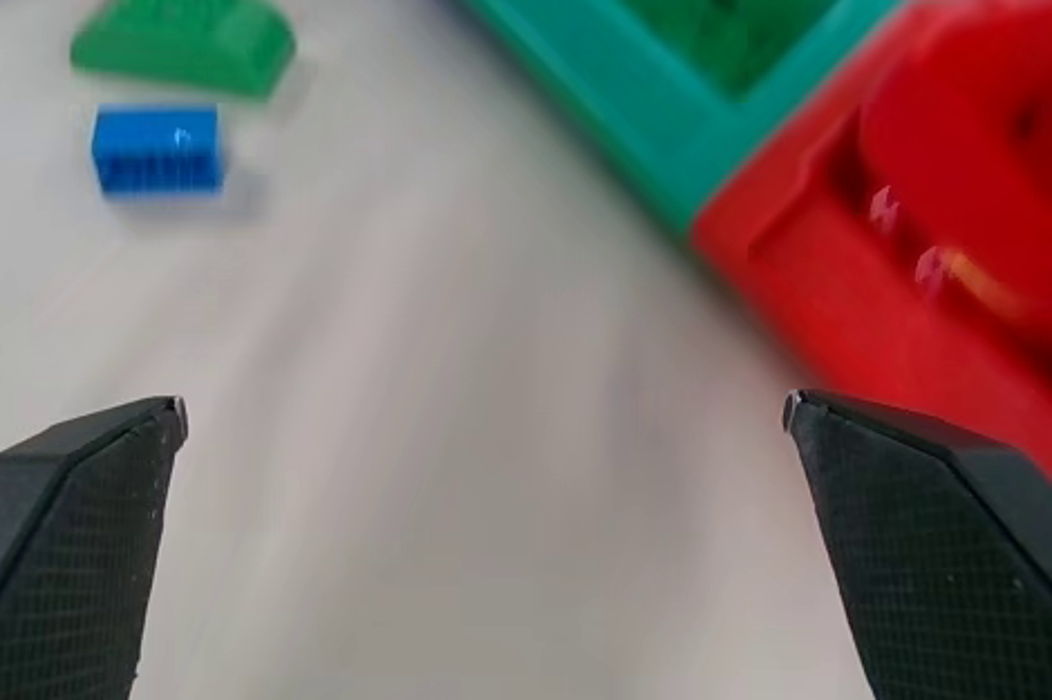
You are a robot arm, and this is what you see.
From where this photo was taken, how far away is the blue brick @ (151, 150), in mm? 230 mm.
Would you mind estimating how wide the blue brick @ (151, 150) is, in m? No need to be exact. 0.02 m wide.
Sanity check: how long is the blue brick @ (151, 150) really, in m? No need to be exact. I'd say 0.03 m.
